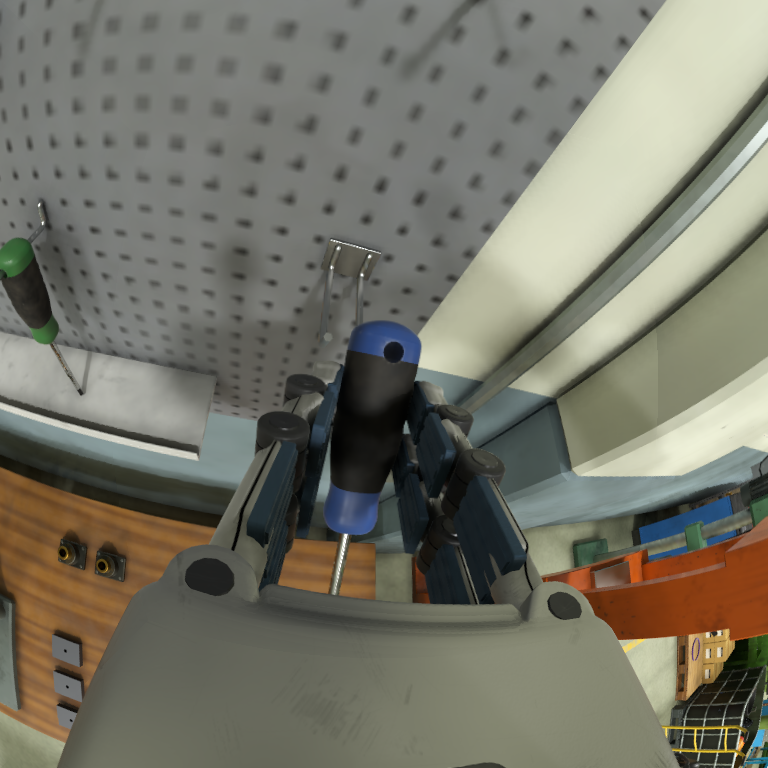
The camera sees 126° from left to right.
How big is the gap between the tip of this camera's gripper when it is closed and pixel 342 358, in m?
0.199

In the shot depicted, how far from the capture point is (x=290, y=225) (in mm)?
206

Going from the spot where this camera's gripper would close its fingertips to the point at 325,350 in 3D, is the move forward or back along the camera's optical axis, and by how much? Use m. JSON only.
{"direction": "forward", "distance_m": 0.179}

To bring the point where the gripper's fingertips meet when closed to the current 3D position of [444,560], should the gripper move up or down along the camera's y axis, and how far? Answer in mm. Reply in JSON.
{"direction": "down", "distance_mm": 31}

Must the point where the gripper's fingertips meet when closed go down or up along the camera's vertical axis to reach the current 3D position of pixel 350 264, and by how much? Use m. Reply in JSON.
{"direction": "up", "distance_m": 0.107}

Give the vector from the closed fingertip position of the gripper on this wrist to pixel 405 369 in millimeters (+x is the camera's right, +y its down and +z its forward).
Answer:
(16, -29, 0)

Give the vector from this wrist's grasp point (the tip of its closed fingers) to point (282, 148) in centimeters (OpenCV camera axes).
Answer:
(-5.0, -15.5, 1.1)

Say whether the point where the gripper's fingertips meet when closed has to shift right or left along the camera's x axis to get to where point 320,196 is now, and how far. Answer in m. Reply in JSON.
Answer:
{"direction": "left", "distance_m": 0.032}

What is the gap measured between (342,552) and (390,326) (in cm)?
11.4

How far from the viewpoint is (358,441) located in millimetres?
146

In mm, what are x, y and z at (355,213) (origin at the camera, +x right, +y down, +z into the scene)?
(-18, -107, 200)

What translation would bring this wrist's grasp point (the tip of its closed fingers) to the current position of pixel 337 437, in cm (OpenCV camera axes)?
(-1.4, 0.0, 0.3)

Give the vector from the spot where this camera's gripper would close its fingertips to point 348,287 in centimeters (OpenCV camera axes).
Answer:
(-2.0, -9.6, 11.0)

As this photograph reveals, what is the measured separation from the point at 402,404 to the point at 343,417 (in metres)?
0.026

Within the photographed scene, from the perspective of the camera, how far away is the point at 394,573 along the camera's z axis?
161.5cm

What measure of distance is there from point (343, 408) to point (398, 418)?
0.024m

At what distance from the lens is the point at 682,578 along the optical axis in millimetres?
474

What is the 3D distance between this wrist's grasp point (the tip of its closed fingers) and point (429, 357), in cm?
24.1

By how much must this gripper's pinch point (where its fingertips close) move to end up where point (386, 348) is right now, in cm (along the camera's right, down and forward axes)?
(0.8, -4.1, 2.2)

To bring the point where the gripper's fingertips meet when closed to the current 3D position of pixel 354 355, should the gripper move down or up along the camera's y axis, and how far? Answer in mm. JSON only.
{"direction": "up", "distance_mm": 35}
